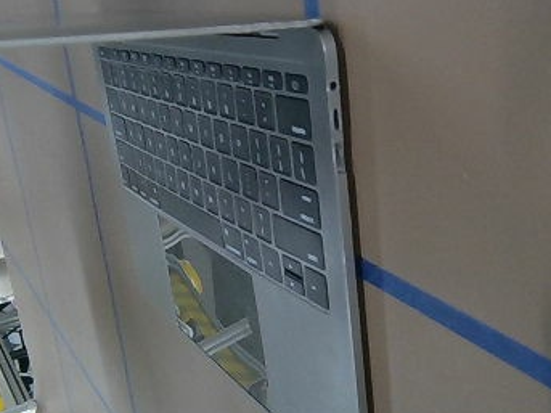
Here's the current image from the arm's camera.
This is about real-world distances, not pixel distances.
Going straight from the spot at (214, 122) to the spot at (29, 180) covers 65.9 cm.
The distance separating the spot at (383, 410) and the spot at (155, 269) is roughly 26.3 cm.
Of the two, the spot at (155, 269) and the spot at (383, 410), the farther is the spot at (155, 269).
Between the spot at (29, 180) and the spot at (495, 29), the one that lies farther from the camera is the spot at (29, 180).
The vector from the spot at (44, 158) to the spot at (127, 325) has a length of 25.5 cm.
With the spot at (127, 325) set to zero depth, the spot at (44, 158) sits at 14.7 cm.
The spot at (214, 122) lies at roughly 37.8 cm from the camera.
